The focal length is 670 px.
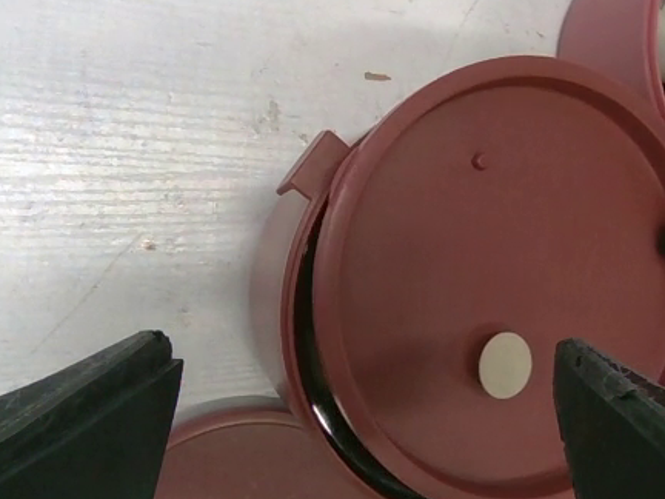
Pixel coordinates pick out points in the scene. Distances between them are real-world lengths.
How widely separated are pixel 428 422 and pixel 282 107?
154 mm

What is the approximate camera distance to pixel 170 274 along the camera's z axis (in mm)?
281

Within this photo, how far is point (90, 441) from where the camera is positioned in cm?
10.8

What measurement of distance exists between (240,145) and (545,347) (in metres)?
0.151

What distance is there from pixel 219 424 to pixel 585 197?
0.171 metres

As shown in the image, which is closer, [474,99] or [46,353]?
[474,99]

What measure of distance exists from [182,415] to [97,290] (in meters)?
0.062

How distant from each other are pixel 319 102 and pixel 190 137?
0.190 feet

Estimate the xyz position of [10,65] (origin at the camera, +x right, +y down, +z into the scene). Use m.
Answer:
(-0.122, -0.070, 0.264)

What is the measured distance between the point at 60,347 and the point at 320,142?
0.143m

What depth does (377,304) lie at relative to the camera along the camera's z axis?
0.201 m

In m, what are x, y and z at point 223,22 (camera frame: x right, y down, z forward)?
(-0.045, -0.095, 0.285)

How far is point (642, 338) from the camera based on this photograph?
0.227 metres

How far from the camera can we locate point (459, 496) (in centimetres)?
19.9

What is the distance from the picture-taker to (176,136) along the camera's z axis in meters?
0.281

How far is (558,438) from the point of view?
219 millimetres

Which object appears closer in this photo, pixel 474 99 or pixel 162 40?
pixel 474 99

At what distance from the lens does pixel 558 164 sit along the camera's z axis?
215 millimetres

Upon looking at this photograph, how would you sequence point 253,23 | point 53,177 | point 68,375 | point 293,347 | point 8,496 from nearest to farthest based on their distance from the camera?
point 8,496
point 68,375
point 293,347
point 53,177
point 253,23

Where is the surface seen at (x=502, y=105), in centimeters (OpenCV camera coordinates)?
(5.4, -4.5, 20.9)

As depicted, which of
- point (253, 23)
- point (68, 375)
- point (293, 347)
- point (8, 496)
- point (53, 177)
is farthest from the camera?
point (253, 23)

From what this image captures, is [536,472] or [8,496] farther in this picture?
[536,472]

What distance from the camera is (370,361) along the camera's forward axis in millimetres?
200
